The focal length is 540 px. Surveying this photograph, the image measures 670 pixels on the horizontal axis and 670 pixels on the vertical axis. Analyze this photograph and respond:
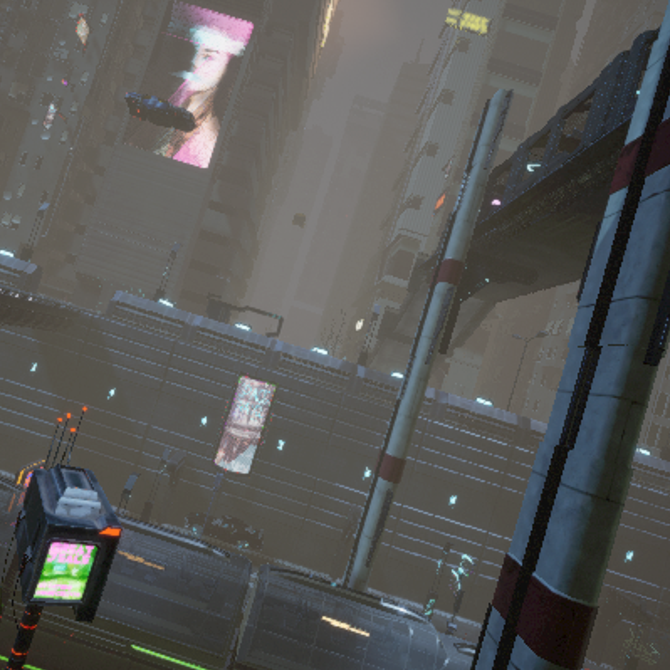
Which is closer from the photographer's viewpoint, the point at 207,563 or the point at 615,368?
the point at 615,368

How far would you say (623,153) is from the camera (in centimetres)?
1222

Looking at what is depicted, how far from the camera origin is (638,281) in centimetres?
1029

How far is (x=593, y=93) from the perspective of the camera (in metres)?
18.3

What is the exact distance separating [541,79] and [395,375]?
124 feet

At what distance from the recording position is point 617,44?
232 feet

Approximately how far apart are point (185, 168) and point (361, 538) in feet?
121

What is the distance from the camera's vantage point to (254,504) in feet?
118

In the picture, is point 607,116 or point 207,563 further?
point 207,563

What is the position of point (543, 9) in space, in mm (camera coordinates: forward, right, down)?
(58250, 21029, -33577)

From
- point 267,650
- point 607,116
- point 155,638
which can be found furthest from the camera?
point 267,650

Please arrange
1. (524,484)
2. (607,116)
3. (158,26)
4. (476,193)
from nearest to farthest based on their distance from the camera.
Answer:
(607,116), (476,193), (524,484), (158,26)

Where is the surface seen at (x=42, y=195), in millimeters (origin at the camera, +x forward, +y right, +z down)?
(47693, -27553, -13067)

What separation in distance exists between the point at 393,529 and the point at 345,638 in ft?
59.1

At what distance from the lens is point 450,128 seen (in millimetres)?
59308

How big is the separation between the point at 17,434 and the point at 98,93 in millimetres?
34894

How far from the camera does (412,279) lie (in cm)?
3613

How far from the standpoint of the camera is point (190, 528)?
33628 mm

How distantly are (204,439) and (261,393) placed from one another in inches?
197

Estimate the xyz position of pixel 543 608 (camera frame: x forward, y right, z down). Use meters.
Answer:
(9.85, 3.56, 4.79)

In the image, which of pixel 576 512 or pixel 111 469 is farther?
pixel 111 469

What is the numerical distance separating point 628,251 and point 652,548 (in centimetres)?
3564

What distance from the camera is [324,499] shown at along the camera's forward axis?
36391mm
